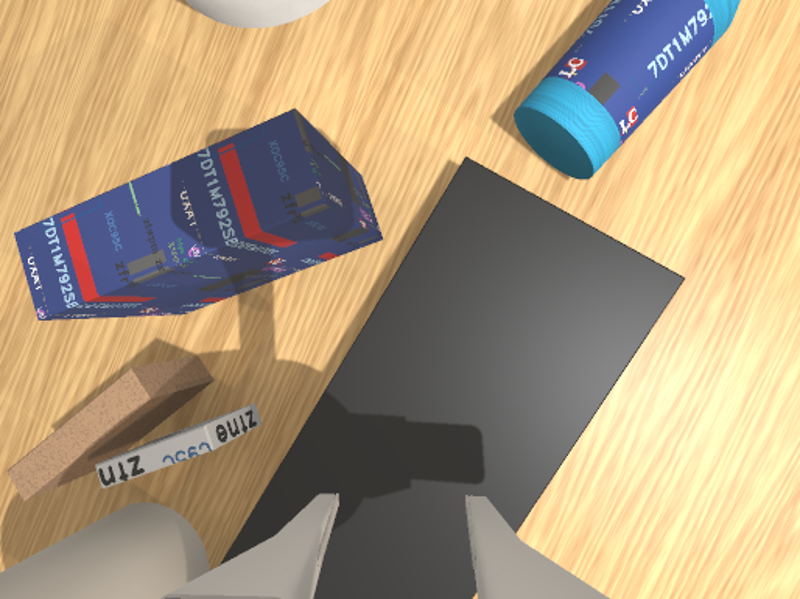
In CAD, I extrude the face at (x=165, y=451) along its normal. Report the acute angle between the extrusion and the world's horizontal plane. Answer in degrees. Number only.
90
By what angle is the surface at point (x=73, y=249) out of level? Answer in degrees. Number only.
0
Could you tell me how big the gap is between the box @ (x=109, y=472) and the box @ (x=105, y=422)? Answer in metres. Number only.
0.006
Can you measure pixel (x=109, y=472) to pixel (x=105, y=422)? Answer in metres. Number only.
0.024
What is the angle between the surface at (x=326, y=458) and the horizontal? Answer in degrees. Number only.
0
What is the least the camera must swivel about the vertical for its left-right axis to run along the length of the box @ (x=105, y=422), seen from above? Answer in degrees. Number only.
37
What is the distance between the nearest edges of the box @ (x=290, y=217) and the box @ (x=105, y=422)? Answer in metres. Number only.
0.023
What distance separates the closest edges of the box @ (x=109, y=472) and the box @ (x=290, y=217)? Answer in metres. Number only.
0.057
